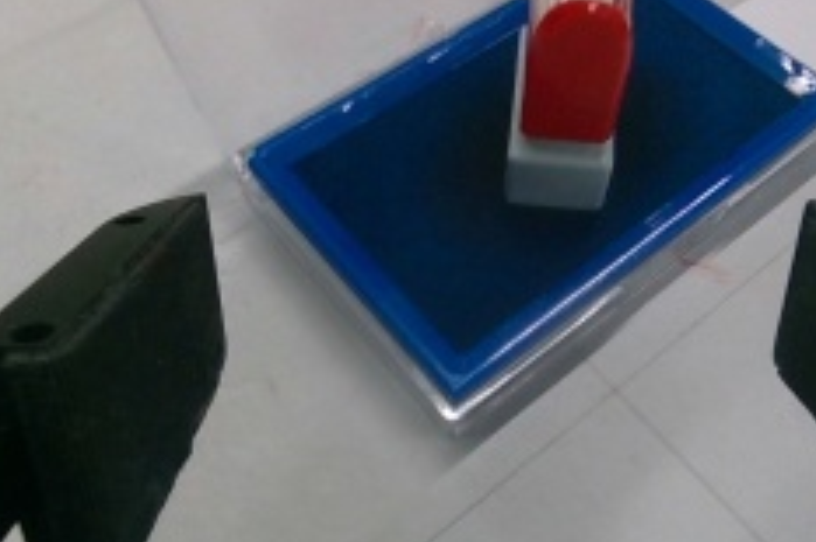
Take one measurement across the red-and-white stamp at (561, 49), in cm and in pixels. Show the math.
Physical size ≈ 2.2 cm
Edge pixels: (518, 45), (633, 56)
Apparent size = √((633 − 518)² + (56 − 45)²) = 116 px
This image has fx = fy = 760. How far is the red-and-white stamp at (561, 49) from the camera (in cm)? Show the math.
Distance = focal length × physical size / apparent size = 760 × 2.2 / 116 = 14.4 cm
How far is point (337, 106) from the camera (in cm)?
19.3
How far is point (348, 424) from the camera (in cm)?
17.0
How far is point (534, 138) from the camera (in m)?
0.167
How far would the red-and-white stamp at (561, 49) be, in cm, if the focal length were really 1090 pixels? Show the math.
Distance = focal length × physical size / apparent size = 1090 × 2.2 / 116 = 20.7 cm
